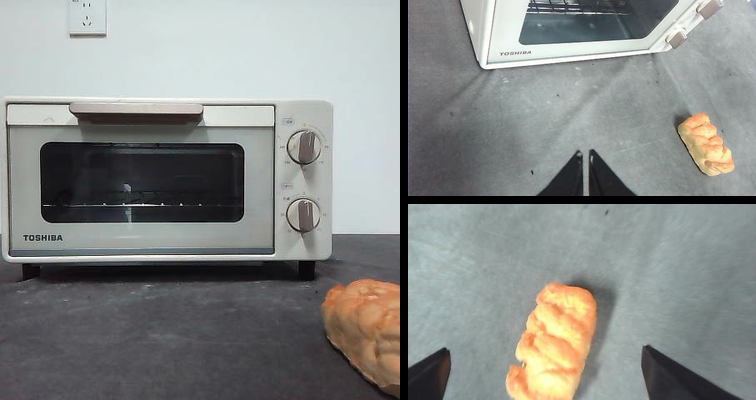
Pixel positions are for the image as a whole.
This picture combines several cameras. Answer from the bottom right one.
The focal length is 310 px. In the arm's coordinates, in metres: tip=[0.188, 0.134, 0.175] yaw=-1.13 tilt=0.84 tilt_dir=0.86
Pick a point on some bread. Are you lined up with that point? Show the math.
Bread: at (553, 348)
Spot straight below the gripper: (621, 382)
Offset right in the image ≈ -0.044 m
Offset up in the image ≈ 0.024 m
Image right, in the arm's axes = (cos(yaw), sin(yaw)) = (cos(-1.13), sin(-1.13)) = (0.427, -0.904)
Image up, in the arm's axes = (-sin(yaw), cos(yaw)) = (0.904, 0.427)
Move = offset right × image right + offset up × image up = -0.044 × (0.427, -0.904) + 0.024 × (0.904, 0.427) = (0.003, 0.050) m
Target = tip + move = (0.188, 0.134) + (0.003, 0.050) = (0.191, 0.184) m
Length of the move = √(0.003² + 0.050²) = 0.050 m
Lined up (within 0.02 m)? 0.050 ≥ 0.02, so no
